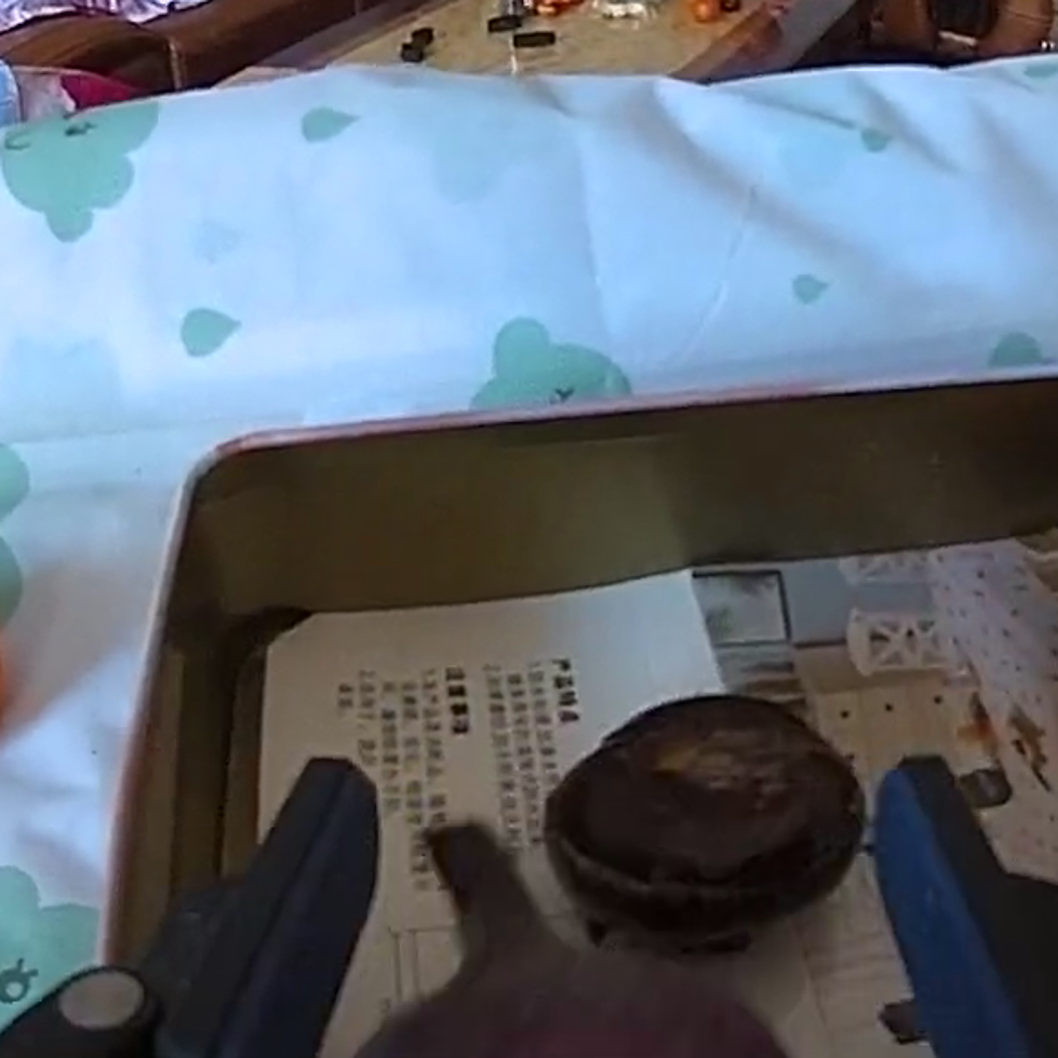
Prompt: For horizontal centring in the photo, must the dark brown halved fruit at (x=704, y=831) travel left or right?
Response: left

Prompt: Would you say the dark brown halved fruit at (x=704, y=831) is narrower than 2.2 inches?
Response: yes

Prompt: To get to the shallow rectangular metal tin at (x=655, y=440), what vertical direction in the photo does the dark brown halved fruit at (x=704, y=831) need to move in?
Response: up

